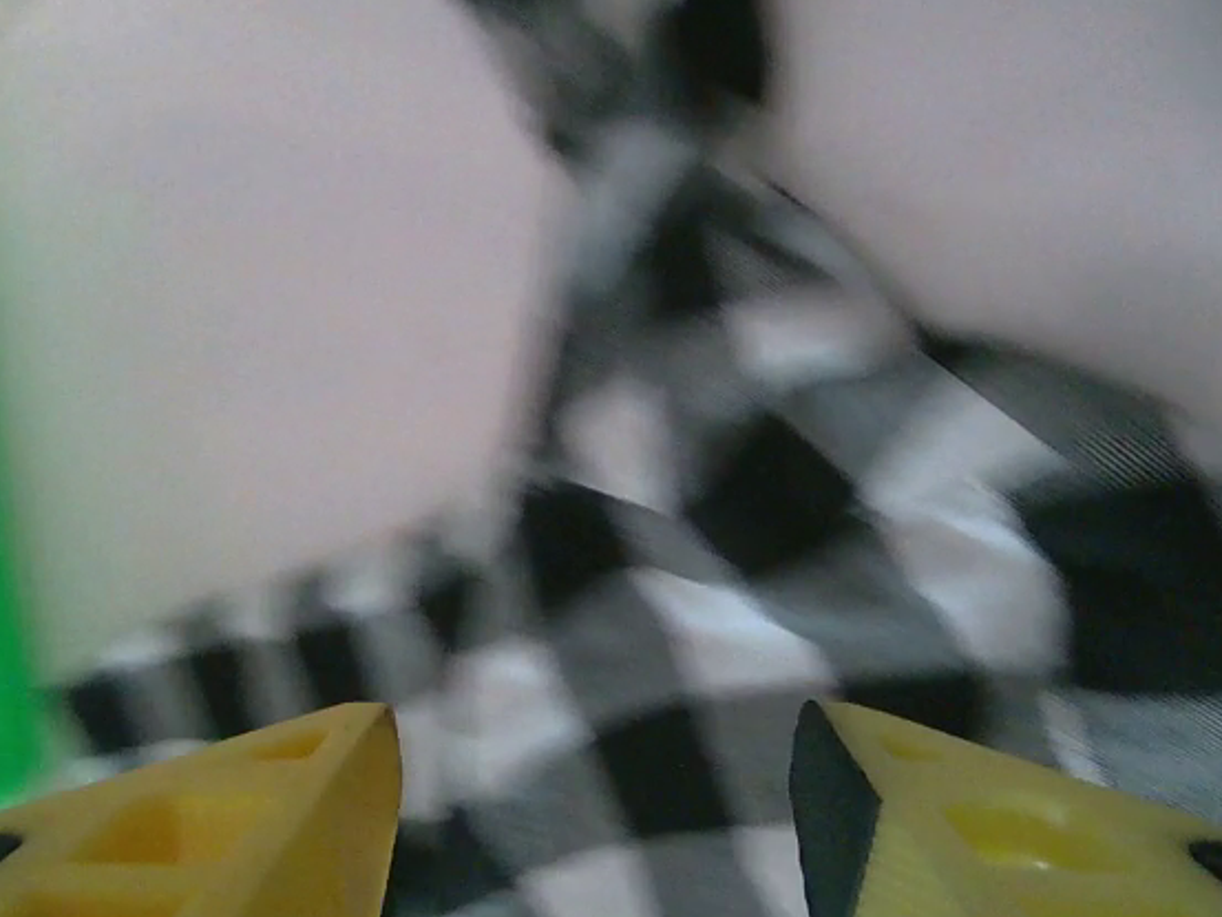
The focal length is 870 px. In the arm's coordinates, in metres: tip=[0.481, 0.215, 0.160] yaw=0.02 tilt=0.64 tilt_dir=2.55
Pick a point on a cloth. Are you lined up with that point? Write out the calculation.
Cloth: pixel (776, 493)
Spot straight below the gripper: (879, 532)
Error right in the image ~ -0.024 m
Error up in the image ~ 0.007 m
Image right, in the arm's axes = (cos(yaw), sin(yaw)) = (cos(0.02), sin(0.02)) = (1.000, 0.020)
Image up, in the arm's axes = (-sin(yaw), cos(yaw)) = (-0.020, 1.000)
Move = error right * image right + error up * image up = -0.024 * (1.000, 0.020) + 0.007 * (-0.020, 1.000) = (-0.024, 0.007) m
Goal = tip + move = (0.481, 0.215) + (-0.024, 0.007) = (0.457, 0.222) m
Length of the move = sqrt((-0.024)**2 + 0.007**2) = 0.025 m
Lined up (within 0.02 m)? 0.025 >= 0.02, so no
